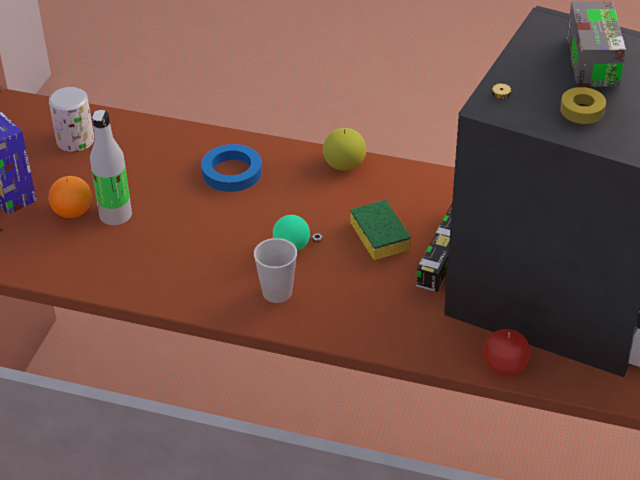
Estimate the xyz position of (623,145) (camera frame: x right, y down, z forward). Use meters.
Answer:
(0.440, -0.137, 1.924)

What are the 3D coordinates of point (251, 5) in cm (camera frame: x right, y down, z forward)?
(-22.1, -75.5, 427.6)

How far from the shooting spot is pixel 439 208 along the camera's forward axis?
97.40 inches

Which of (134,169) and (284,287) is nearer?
(284,287)

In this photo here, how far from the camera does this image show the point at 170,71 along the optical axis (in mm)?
4015

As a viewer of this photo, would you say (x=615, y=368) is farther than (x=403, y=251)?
No

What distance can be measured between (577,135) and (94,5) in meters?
2.663

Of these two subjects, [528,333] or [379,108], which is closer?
[528,333]

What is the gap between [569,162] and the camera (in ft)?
6.360

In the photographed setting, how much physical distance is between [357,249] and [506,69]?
1.600ft

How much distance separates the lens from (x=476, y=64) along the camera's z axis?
13.193 feet

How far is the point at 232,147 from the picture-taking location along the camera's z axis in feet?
8.453

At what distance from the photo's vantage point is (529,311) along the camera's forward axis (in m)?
2.169

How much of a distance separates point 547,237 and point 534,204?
0.208 feet

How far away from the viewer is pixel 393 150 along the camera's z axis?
3.722 m

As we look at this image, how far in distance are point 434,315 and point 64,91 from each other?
86.2 cm

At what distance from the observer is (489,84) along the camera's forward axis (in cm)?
203.7

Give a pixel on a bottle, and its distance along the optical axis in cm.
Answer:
(109,173), 236.8 cm
